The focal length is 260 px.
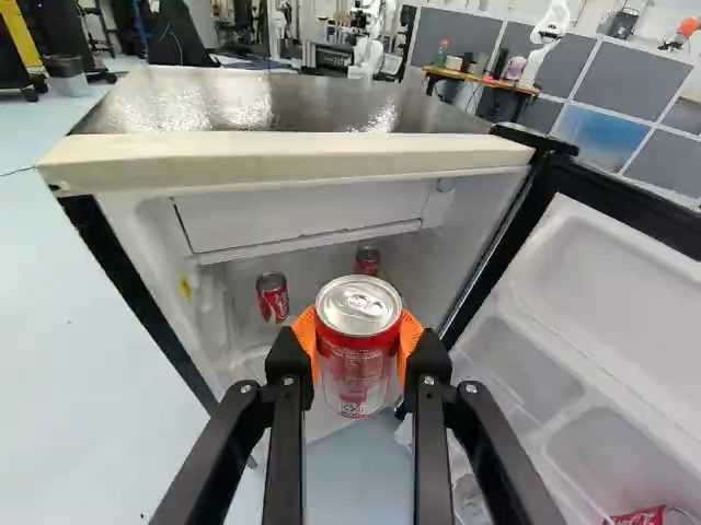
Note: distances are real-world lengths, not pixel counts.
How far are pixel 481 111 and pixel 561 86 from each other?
771mm

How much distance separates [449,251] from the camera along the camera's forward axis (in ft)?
1.542

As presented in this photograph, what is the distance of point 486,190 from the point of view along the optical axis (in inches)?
14.60

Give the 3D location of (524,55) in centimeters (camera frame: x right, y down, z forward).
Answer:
(159.5, -217.2, 252.8)

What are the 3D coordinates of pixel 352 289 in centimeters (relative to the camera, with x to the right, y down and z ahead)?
(-0.7, 1.0, 18.8)

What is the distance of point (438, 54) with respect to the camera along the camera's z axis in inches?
102.48

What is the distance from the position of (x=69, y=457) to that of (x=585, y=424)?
1.079m

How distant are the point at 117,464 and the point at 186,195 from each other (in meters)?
0.830

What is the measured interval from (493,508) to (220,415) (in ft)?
0.365

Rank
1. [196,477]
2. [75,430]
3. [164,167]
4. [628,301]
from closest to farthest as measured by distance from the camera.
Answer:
[196,477] → [164,167] → [628,301] → [75,430]

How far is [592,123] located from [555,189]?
11.842ft

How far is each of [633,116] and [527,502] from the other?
4.047 m

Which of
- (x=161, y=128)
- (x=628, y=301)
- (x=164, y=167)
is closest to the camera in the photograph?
(x=164, y=167)

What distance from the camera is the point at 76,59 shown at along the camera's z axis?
99.00 inches

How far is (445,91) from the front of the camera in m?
3.035

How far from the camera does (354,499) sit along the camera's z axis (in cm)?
66.0

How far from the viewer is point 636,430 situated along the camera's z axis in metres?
0.277

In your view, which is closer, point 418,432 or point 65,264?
point 418,432

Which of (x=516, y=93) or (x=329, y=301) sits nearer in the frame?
(x=329, y=301)

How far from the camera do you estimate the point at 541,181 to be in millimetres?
316

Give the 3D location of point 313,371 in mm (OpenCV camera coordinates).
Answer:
(-28, 57, 155)

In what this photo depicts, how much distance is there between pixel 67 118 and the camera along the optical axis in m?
2.217

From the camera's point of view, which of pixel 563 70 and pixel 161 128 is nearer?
pixel 161 128
